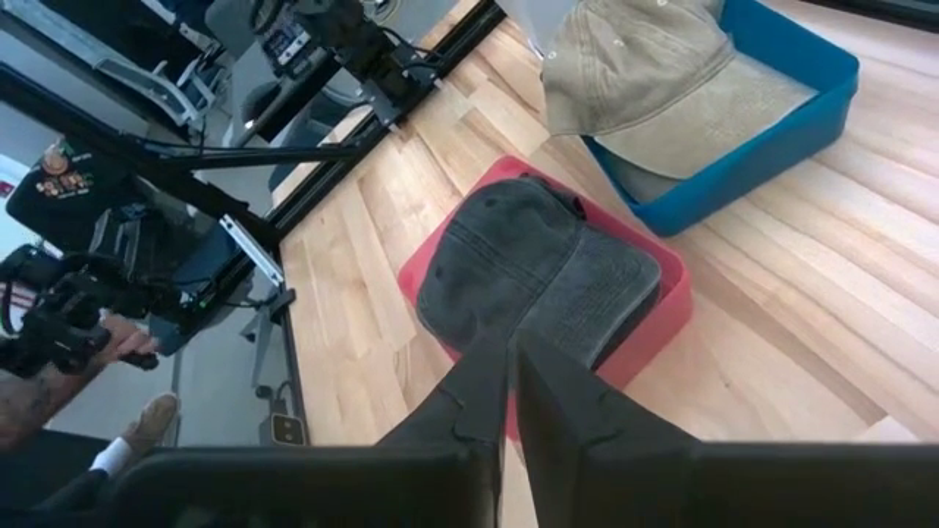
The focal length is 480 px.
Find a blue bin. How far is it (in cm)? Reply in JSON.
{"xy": [771, 37], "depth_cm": 40.1}
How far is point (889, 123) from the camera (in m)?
0.364
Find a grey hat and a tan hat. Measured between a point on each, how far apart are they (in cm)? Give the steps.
Grey hat: at (530, 272), depth ≈ 37.5 cm
Tan hat: at (653, 87), depth ≈ 39.5 cm
Offset across the image ≈ 18.7 cm
Depth offset = 39.5 - 37.5 = 2.0 cm
Straight-line distance = sqrt(offset across the image^2 + depth offset^2) = sqrt(18.7^2 + 2.0^2) = 18.8 cm
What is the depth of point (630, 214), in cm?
46.3
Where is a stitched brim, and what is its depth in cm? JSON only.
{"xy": [748, 96], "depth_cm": 36.8}
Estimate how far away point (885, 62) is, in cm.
38.8
